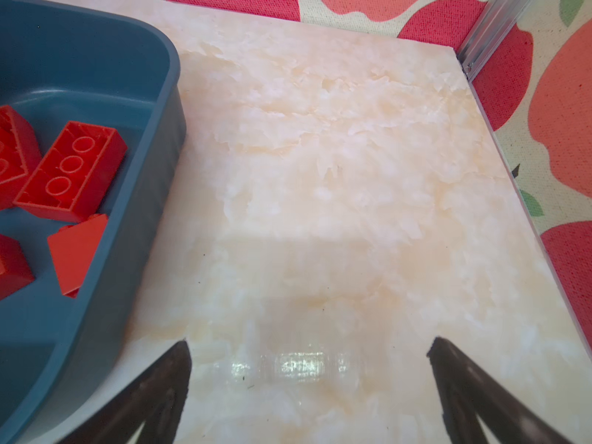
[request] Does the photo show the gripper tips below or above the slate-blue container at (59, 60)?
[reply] Below.
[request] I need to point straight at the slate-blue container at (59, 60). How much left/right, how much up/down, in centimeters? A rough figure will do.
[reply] 19 centimetres left; 10 centimetres up.
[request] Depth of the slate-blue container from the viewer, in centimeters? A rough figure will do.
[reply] 19 centimetres.
